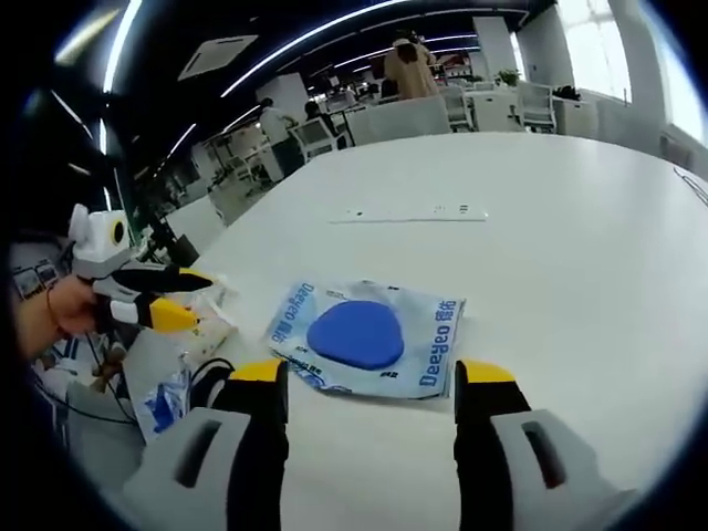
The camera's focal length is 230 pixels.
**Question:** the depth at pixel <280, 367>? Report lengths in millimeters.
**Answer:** Close to 93 millimeters.

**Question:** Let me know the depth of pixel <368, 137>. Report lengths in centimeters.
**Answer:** Maybe 101.3 centimeters.

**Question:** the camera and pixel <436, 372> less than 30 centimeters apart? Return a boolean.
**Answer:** true

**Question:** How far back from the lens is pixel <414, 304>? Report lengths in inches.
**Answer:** Roughly 9.2 inches from the viewpoint.

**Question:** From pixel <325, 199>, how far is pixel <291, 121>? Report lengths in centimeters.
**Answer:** Best guess: 334.8 centimeters.

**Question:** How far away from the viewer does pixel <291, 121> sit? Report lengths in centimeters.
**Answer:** The camera is 305.5 centimeters from pixel <291, 121>.

